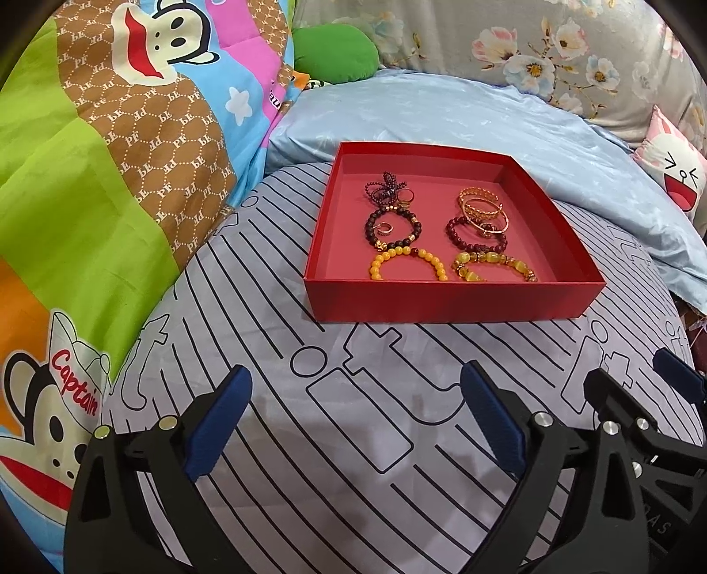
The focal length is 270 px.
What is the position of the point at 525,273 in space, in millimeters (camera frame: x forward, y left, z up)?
(223, -164, 14)

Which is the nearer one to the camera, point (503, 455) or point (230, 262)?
point (503, 455)

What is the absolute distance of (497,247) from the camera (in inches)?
9.54

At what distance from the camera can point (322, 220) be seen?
222 millimetres

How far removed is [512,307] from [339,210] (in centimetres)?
20.3

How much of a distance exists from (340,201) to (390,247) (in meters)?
0.099

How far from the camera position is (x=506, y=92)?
685 mm

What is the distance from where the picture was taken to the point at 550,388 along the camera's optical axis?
155 mm

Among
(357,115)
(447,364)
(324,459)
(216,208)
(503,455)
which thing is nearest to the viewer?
(503,455)

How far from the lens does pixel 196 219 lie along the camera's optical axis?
0.870 feet

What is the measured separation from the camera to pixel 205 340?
195 millimetres

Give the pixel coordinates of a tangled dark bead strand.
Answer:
(387, 190)

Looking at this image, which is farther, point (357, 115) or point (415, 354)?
point (357, 115)

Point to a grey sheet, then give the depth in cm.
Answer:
(354, 442), 14.8 cm

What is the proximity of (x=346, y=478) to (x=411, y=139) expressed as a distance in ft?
1.312

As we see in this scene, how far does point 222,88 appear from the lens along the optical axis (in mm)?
264

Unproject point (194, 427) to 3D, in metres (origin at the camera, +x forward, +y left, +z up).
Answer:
(0.061, 0.046, -0.040)

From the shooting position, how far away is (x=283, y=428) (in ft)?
0.506

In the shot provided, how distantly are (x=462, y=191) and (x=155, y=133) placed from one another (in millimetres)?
369
